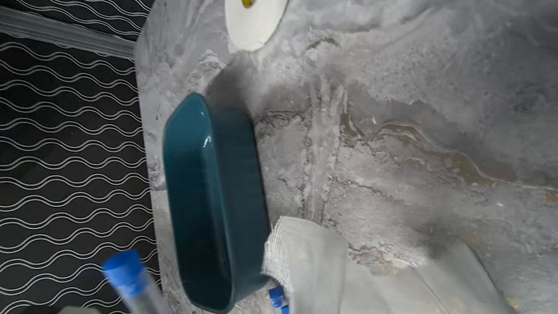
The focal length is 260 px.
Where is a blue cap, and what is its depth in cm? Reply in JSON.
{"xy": [124, 267], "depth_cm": 12.5}
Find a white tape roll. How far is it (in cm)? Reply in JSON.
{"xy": [254, 5], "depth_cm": 29.7}
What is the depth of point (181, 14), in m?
0.462
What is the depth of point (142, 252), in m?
0.719
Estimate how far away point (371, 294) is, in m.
0.227
